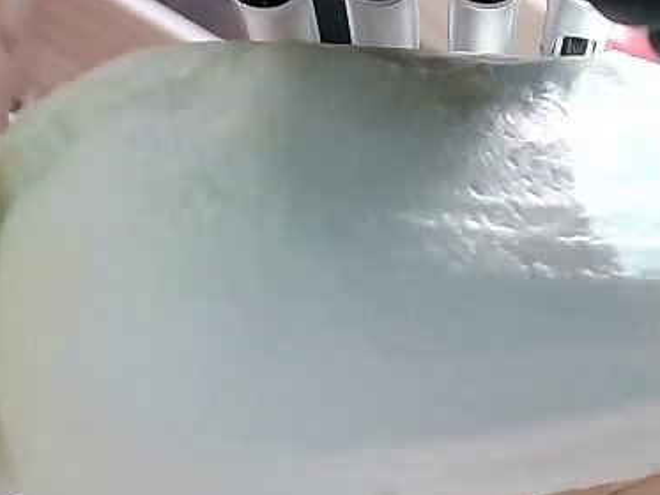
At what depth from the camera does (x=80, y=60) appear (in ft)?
0.706

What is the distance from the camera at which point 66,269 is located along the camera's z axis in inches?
3.86

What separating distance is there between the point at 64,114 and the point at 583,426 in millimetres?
107

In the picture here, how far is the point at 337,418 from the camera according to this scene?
8.9 centimetres

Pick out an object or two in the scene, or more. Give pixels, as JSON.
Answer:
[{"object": "cabbage", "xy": [330, 317]}]

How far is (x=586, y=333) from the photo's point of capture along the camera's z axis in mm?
90

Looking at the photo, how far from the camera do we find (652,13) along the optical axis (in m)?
0.055

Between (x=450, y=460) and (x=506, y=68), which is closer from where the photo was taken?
(x=450, y=460)

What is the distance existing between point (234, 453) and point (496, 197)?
0.200 feet

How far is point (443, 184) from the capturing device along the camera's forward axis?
9.9 cm

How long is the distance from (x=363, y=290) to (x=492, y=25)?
7.3cm

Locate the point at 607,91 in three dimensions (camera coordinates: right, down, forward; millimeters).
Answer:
(60, -34, 111)

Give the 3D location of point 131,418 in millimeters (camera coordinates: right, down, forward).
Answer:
(-29, 26, 92)

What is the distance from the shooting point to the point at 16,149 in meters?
0.107

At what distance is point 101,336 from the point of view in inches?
3.71

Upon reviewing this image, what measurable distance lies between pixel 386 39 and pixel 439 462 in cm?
9.3

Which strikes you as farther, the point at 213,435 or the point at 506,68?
the point at 506,68
